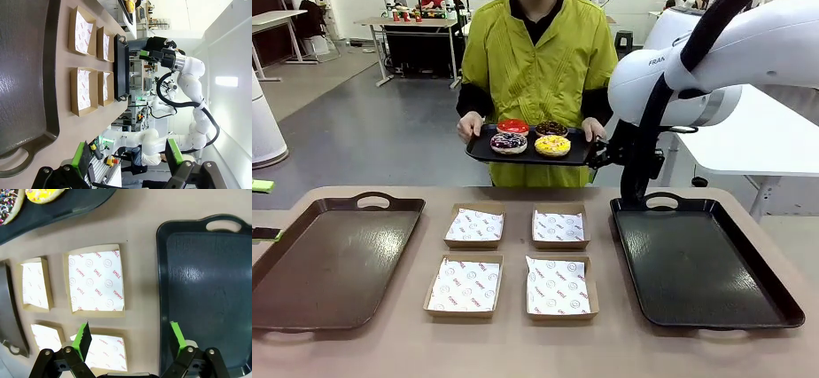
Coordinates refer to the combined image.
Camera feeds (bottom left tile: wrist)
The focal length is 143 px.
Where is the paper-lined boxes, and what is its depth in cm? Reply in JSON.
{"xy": [96, 280], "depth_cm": 31.5}
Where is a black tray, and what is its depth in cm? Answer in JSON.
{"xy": [208, 287], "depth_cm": 25.8}
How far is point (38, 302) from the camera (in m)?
0.373
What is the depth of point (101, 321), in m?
0.333
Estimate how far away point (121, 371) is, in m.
0.352
